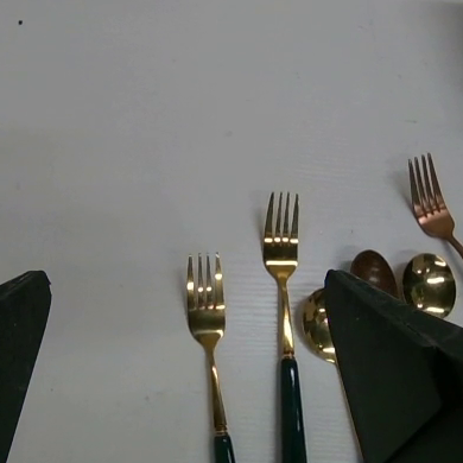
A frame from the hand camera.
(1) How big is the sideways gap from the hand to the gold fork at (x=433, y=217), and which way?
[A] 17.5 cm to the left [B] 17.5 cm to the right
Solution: [B] 17.5 cm to the right
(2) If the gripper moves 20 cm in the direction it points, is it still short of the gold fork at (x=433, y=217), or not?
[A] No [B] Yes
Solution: [A] No
